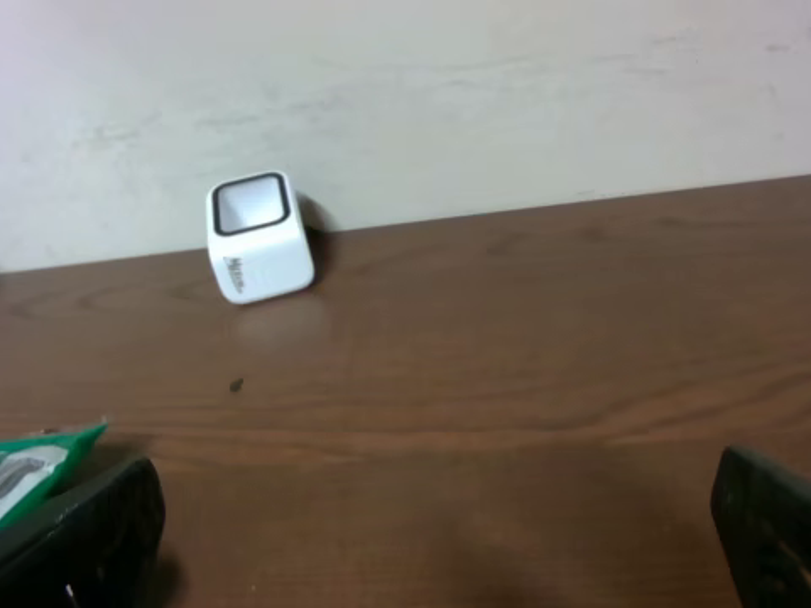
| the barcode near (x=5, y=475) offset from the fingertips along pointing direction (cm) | 16 |
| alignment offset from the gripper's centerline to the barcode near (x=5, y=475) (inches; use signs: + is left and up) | 9, -6 |
